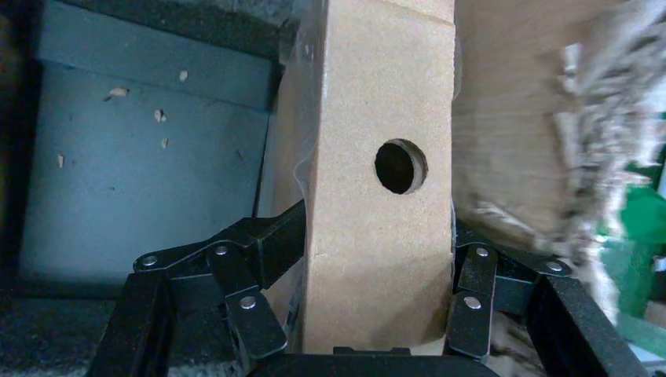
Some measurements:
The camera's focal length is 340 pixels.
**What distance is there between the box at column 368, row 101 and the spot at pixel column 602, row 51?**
It's about 7.1 cm.

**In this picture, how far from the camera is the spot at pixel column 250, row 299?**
Looks like 8.6 cm.

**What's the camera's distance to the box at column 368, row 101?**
11.1 cm, roughly.

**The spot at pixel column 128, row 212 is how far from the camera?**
The camera is 28.9 cm from the spot at pixel column 128, row 212.

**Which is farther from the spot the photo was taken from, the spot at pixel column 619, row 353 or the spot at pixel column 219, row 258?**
The spot at pixel column 219, row 258 is the more distant one.

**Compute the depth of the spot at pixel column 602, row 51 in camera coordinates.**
10.2 cm or so.

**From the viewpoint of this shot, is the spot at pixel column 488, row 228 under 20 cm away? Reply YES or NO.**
YES.

